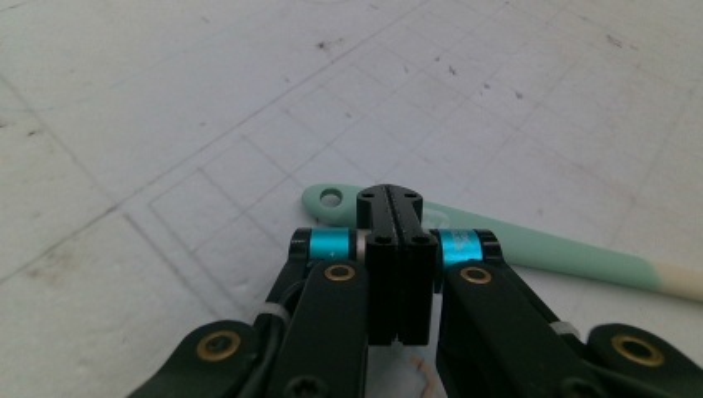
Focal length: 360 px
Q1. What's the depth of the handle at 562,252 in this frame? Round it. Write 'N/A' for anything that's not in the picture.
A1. Looking through the camera, the handle at 562,252 is about 4 in away.

